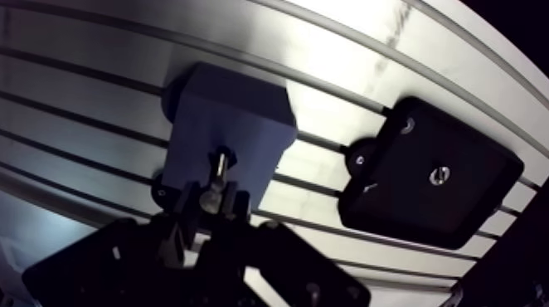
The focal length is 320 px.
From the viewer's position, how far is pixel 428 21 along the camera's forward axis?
0.228 meters

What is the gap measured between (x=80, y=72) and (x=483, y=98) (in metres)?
0.387

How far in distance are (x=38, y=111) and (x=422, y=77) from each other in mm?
371

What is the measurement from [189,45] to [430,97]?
0.217m

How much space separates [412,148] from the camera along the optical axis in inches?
11.50

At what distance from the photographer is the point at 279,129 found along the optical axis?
201 millimetres

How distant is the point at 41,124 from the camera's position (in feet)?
0.862

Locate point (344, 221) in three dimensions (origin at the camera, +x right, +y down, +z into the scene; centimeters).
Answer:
(7.3, 7.0, 31.9)

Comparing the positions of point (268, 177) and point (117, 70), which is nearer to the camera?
point (268, 177)

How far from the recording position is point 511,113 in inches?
10.79

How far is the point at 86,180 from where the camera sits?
30.2cm

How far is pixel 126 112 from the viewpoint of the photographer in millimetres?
264

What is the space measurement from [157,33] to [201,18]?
41mm

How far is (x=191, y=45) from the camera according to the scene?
0.240m

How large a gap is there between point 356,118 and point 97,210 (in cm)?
30.0

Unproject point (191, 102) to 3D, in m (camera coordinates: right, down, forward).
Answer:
(-0.051, -0.031, 0.189)

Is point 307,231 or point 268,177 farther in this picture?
point 307,231

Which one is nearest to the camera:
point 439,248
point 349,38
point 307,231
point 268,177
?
point 268,177

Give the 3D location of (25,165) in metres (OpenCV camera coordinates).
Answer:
(-0.292, 0.012, 0.288)

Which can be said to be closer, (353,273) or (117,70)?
(117,70)

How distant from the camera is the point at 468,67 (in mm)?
249

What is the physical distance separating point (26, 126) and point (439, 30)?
0.415m

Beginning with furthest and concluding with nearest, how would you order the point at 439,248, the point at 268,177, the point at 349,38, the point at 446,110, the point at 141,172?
the point at 439,248, the point at 141,172, the point at 446,110, the point at 349,38, the point at 268,177
